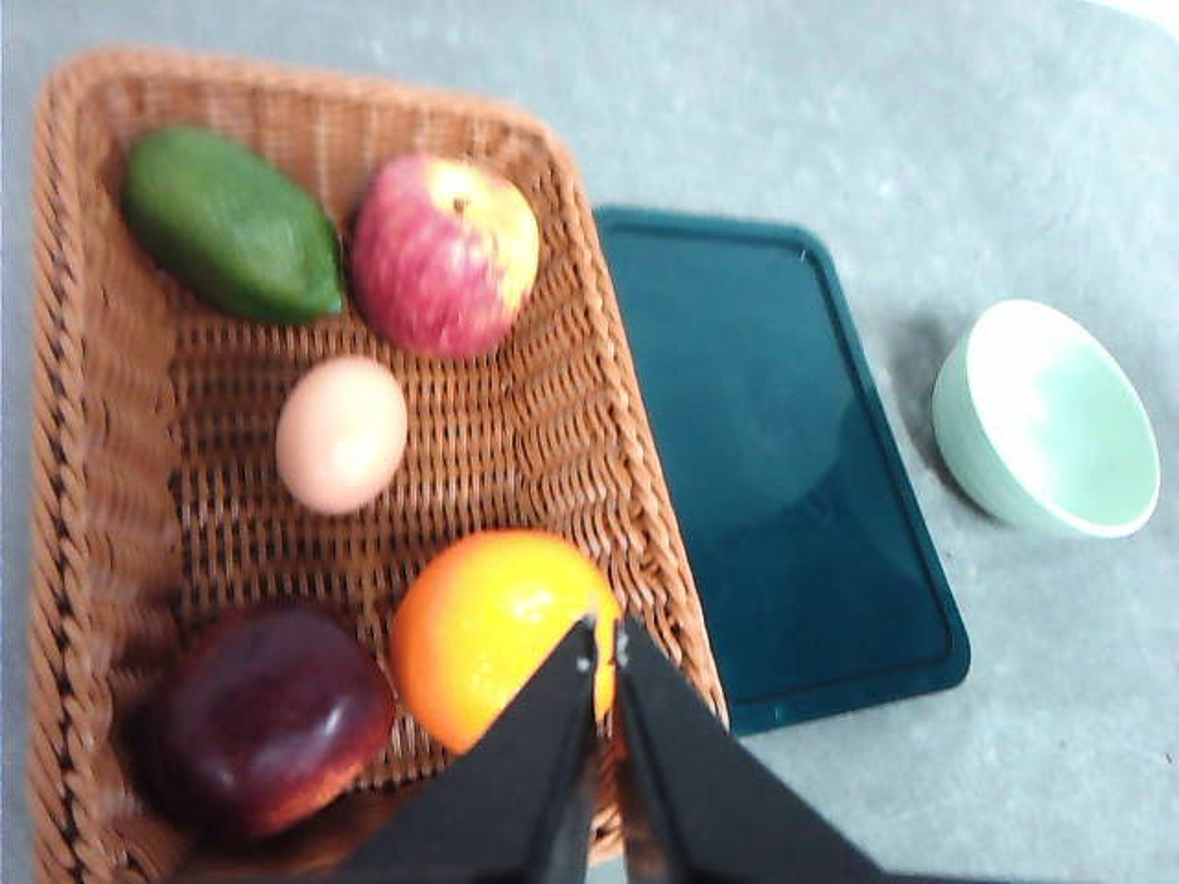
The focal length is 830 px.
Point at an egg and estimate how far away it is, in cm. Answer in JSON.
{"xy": [341, 422], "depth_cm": 28.9}
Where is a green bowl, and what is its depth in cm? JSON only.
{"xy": [1041, 424], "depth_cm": 53.9}
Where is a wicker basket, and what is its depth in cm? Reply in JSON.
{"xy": [166, 523], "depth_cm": 28.4}
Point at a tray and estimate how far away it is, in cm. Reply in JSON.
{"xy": [833, 617], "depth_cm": 40.2}
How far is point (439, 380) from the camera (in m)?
0.358
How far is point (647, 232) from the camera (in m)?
0.455
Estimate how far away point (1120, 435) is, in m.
0.518
